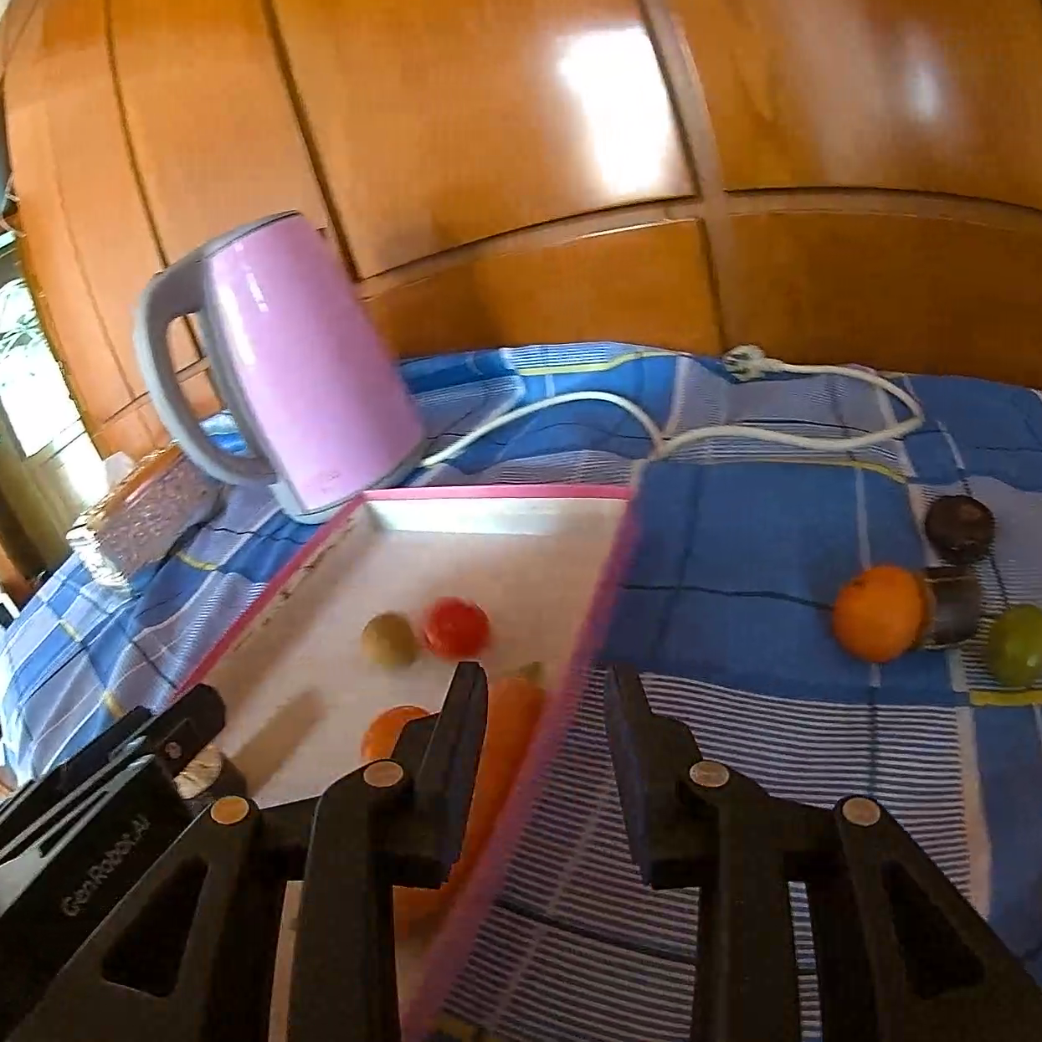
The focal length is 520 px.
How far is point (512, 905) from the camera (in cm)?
13.3
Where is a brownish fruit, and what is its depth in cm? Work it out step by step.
Position in the image: (390, 638)
Endpoints: (377, 615), (400, 667)
Apparent span = √((400 − 377)² + (667 − 615)²) = 57 px
Real span ≈ 2.6 cm
Depth = focal length × real span / apparent span = 520 × 2.6 / 57 = 23.7 cm
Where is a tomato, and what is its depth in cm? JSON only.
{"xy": [456, 626], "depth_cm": 22.0}
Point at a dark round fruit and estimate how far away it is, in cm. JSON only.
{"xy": [961, 524], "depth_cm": 19.0}
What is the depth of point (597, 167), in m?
0.35
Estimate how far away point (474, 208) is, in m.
0.41
